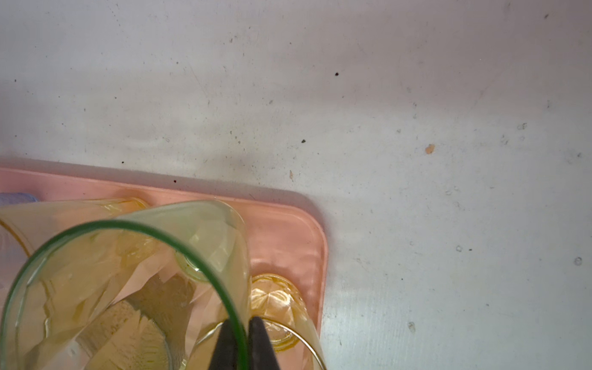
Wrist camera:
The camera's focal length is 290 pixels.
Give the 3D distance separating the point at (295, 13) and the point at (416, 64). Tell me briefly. The distance is about 10.5 cm.
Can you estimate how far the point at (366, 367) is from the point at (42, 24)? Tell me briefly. approx 43.2 cm
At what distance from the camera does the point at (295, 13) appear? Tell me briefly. The point at (295, 13) sits about 24.2 cm away.
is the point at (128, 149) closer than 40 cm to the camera yep
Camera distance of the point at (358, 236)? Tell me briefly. Close to 25.8 cm.
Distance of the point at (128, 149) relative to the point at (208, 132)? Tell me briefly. It's about 8.2 cm.
